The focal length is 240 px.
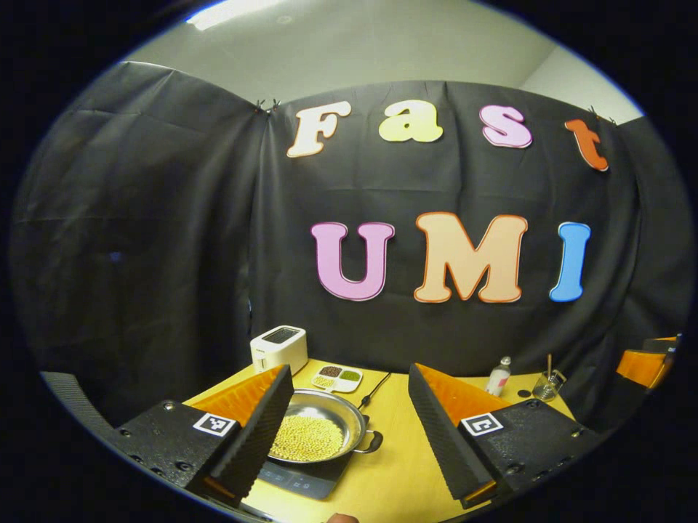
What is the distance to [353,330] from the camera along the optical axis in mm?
761

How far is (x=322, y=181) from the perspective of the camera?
28.88 inches

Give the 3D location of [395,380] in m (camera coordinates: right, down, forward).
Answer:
(0.162, 0.469, 0.694)

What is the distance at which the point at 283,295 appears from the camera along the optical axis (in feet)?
2.756

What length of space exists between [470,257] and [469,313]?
18.7 centimetres

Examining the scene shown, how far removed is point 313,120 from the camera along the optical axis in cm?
73.0

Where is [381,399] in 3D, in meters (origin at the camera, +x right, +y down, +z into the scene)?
(0.098, 0.480, 0.589)

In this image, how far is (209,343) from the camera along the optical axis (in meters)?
0.839

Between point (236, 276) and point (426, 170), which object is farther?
point (236, 276)

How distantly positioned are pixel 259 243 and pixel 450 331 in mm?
761

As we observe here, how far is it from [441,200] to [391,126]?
33.1cm

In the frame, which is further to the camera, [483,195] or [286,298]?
[286,298]

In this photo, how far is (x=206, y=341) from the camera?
82.6 cm

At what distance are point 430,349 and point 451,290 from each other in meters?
0.229

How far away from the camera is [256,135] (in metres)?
0.867

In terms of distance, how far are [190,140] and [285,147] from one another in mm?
447

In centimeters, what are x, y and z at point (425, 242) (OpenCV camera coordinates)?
(22.2, -6.4, 64.5)

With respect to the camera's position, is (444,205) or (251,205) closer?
(444,205)

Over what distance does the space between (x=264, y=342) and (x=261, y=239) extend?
43.5cm

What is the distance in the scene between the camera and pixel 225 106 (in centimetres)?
77.3

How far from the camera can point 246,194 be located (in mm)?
893
